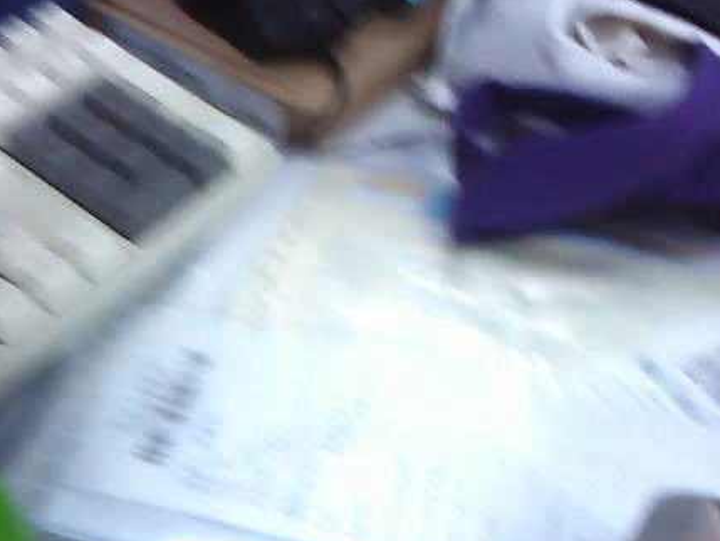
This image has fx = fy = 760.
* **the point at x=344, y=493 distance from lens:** 9.8 inches
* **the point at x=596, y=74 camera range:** 13.6 inches
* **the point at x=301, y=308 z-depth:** 11.9 inches
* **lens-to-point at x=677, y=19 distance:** 15.1 inches
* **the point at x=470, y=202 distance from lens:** 12.4 inches
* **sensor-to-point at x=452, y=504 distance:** 9.8 inches
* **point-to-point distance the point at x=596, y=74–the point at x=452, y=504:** 8.0 inches
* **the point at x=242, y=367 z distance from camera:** 11.1 inches
